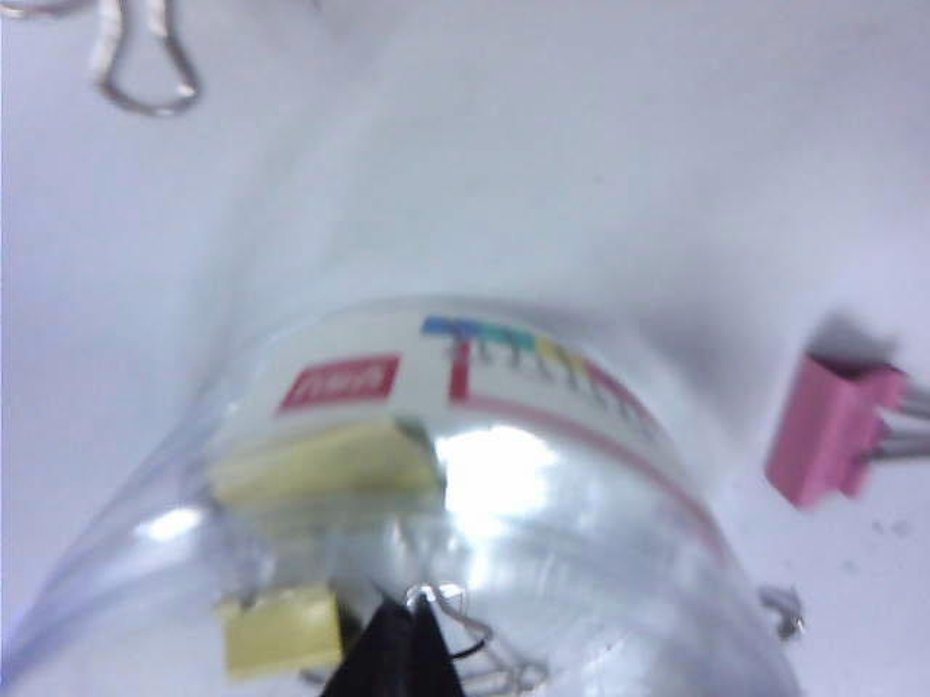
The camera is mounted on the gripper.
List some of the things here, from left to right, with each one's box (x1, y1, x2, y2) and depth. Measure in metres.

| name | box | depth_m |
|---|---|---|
| silver binder clip | [0, 0, 201, 116] | 0.098 |
| pink binder clip | [766, 356, 930, 508] | 0.111 |

